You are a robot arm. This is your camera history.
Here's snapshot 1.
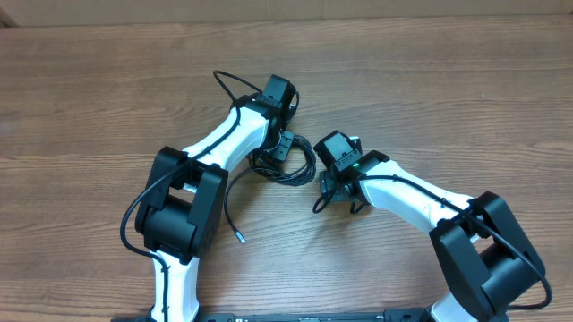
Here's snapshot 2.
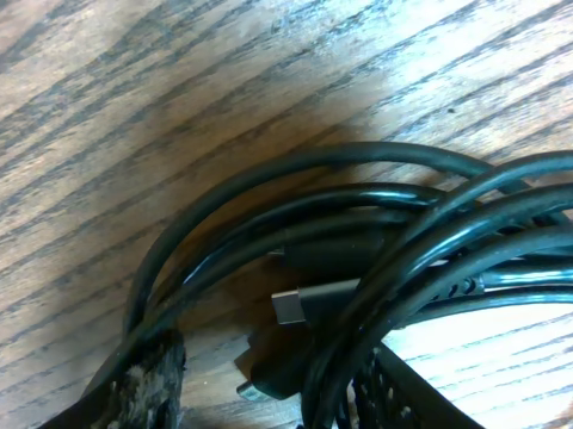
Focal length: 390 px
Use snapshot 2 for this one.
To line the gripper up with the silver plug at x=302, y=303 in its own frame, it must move 16 mm up.
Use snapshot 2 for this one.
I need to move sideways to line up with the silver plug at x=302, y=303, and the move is 7 mm right.
